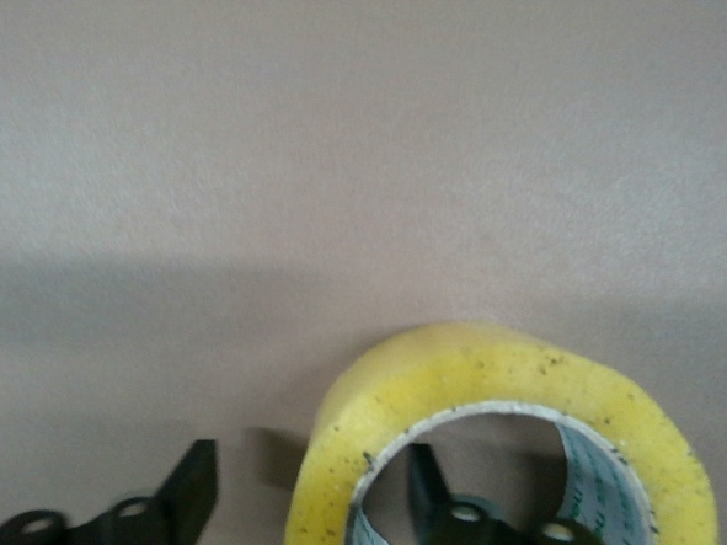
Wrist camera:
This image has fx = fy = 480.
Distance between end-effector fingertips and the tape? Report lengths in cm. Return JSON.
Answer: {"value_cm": 9.7}
